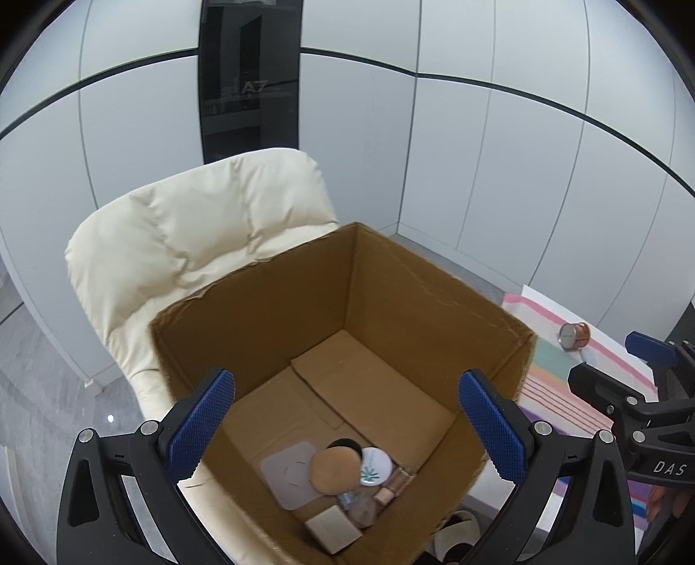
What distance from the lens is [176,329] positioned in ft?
0.729

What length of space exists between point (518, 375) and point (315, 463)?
0.244 meters

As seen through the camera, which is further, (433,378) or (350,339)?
(350,339)

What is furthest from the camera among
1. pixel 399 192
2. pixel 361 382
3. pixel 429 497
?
pixel 399 192

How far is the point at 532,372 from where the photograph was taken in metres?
0.379

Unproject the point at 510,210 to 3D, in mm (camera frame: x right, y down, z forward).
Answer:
(803, -405, 1073)

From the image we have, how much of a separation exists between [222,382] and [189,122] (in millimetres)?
829

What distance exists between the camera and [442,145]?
3.864ft

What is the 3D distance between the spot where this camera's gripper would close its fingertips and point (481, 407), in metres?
0.070

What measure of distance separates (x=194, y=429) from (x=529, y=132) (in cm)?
137.2

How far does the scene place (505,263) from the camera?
1214mm

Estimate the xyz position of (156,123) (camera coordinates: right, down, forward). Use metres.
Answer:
(-0.537, -0.481, 0.495)

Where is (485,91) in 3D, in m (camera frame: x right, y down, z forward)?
(0.656, -0.947, 0.847)

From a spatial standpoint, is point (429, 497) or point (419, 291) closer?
point (429, 497)

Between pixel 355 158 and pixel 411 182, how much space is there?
46.6 centimetres

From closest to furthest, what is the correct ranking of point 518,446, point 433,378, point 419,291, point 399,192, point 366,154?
1. point 518,446
2. point 419,291
3. point 433,378
4. point 366,154
5. point 399,192

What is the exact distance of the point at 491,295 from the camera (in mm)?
1262

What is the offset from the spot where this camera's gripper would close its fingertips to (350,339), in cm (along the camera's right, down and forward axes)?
(0.9, 4.8, 34.2)

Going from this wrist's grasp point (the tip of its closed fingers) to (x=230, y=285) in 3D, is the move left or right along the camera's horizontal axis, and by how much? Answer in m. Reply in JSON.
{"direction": "left", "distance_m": 0.117}

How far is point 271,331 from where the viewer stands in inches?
13.40

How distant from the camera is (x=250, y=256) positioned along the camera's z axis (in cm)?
48.0

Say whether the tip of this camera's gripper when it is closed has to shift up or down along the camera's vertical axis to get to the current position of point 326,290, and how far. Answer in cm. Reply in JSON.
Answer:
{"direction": "up", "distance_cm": 4.0}

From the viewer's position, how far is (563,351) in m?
0.411

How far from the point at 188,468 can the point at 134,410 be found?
1017mm

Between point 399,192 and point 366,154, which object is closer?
point 366,154

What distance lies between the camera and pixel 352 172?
3.793ft

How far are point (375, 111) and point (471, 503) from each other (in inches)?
54.13
